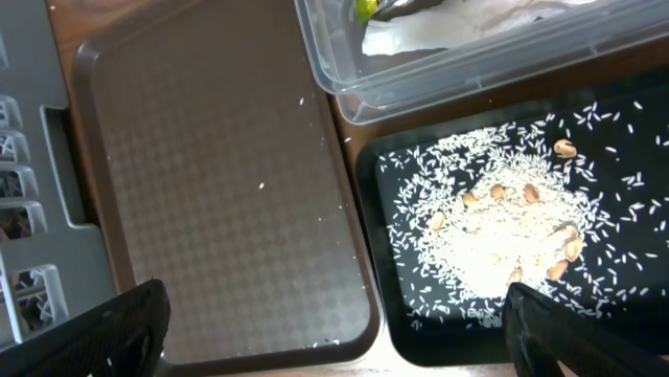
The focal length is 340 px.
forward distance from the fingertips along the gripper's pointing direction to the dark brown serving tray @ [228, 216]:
24.0 centimetres
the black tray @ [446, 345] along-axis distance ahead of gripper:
13.8 centimetres
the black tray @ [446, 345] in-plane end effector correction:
right by 9.9 centimetres; down by 17.5 centimetres
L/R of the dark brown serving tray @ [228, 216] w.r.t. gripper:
left
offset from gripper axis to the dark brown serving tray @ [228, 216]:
left by 11.0 centimetres; down by 10.5 centimetres
